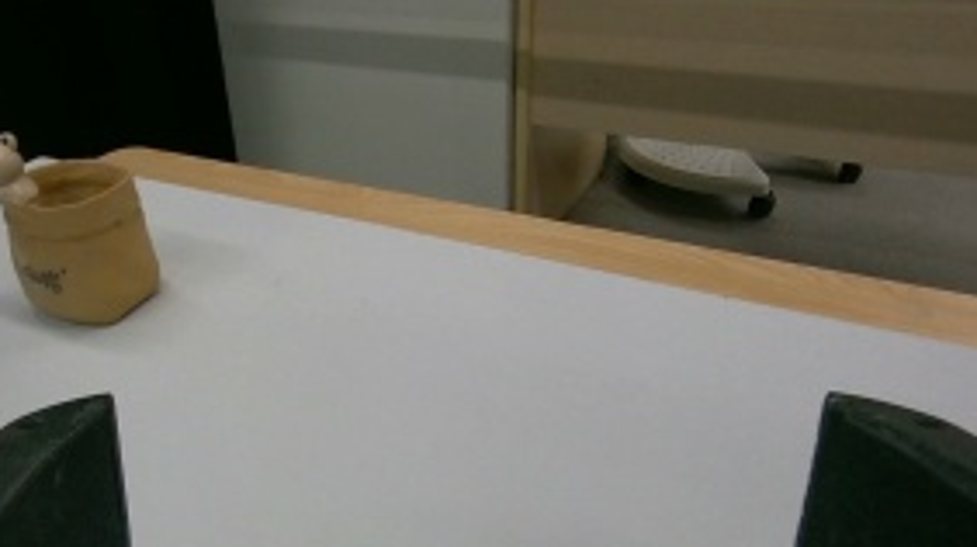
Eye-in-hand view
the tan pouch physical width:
7.6 cm.
